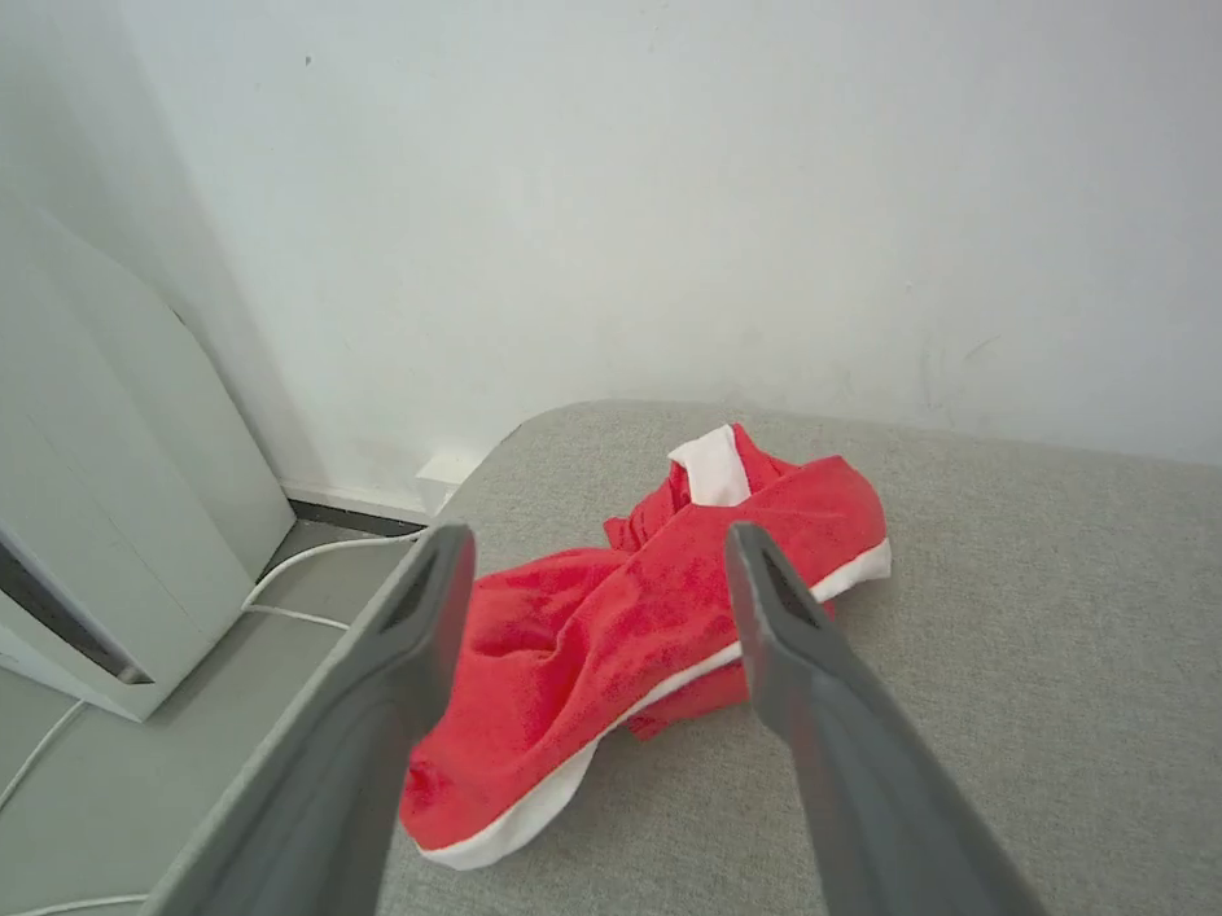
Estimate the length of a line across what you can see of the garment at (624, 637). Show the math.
Physical size ≈ 7.7 cm
Edge pixels: (567, 551), (678, 718)
Size in pixels = √((678 - 567)² + (718 - 551)²) = 201 px
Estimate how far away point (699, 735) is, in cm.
24.6
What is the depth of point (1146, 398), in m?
0.48
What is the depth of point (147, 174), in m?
0.67
